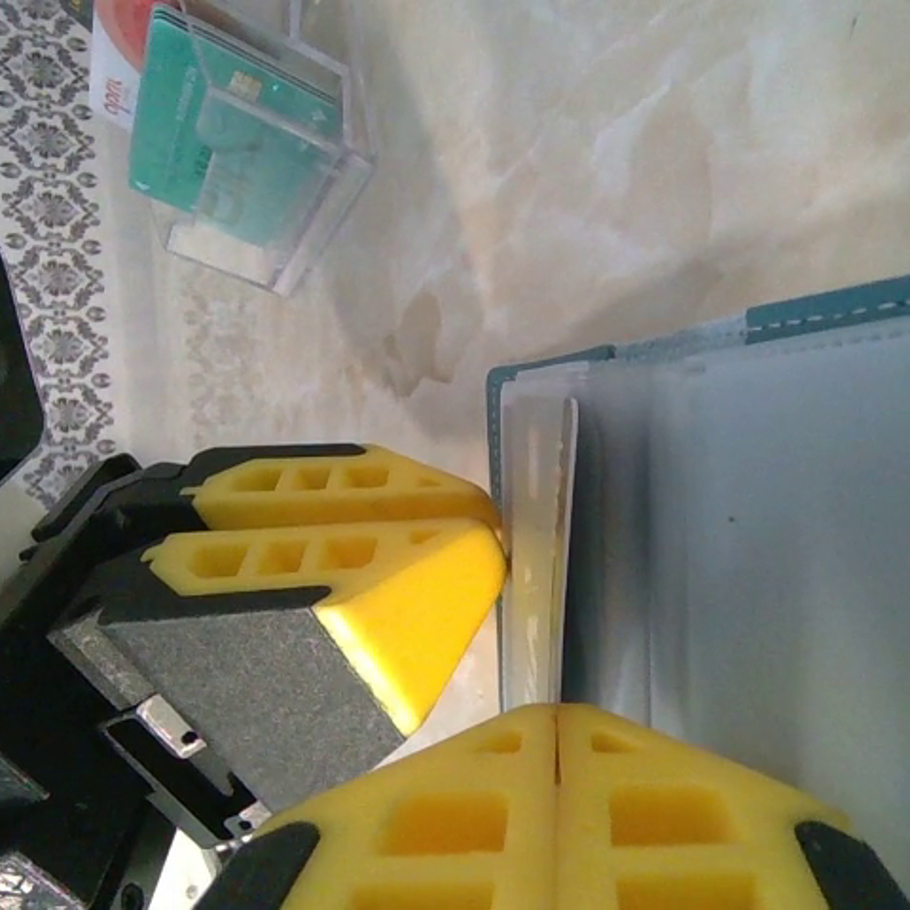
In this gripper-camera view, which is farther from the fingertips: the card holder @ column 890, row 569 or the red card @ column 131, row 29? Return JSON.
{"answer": "red card"}
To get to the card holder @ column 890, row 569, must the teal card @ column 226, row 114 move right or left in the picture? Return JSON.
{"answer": "right"}
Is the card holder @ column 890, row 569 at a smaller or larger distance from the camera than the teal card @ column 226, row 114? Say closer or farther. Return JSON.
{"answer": "closer"}
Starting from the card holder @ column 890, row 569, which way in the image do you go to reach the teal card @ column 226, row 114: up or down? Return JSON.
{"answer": "up"}
